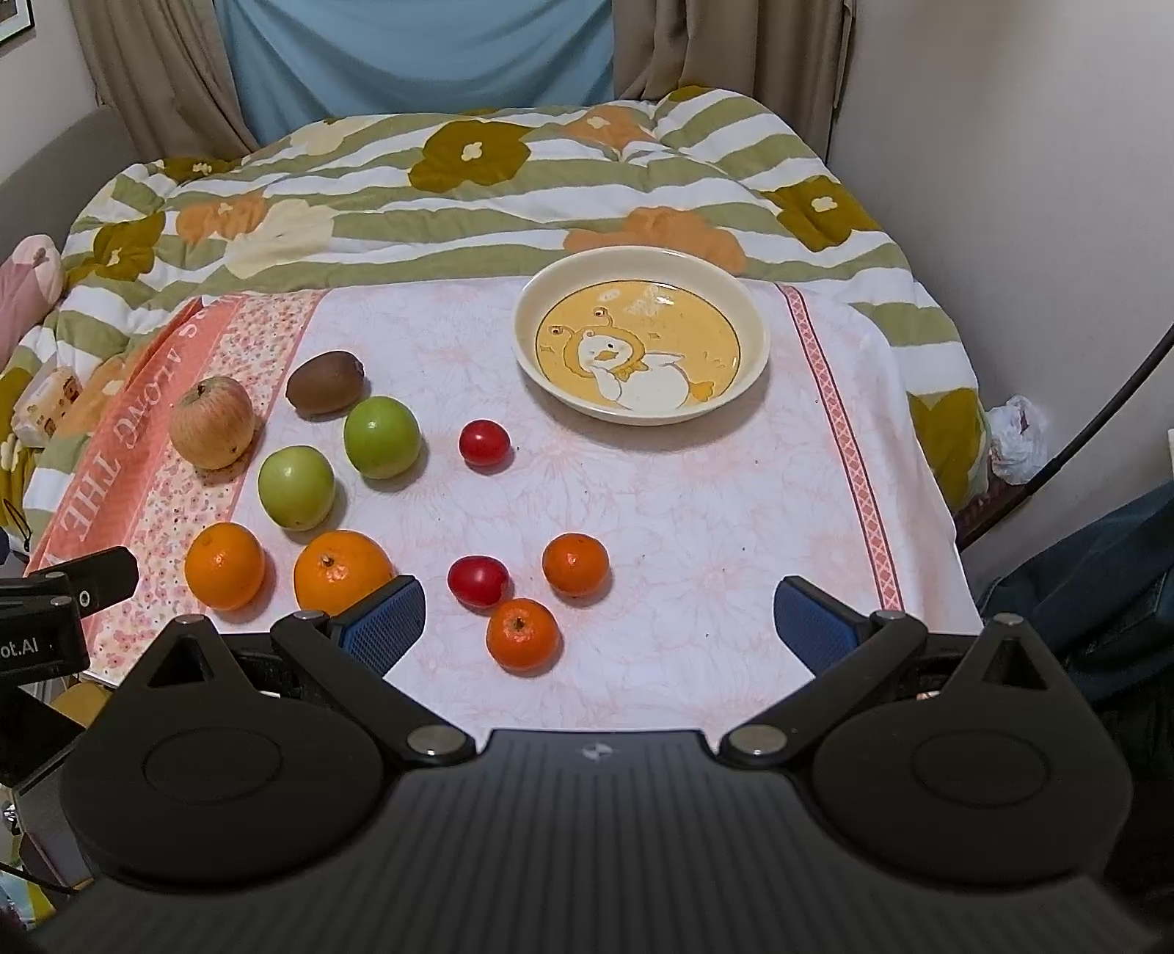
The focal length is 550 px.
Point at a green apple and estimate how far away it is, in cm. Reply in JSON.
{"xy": [381, 432], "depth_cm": 33.2}
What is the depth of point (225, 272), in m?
0.83
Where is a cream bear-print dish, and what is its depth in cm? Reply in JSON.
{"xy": [633, 336], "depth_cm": 43.5}
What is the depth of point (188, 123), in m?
1.07
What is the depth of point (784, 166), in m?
0.97
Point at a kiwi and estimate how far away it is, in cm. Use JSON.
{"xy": [328, 382], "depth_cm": 37.7}
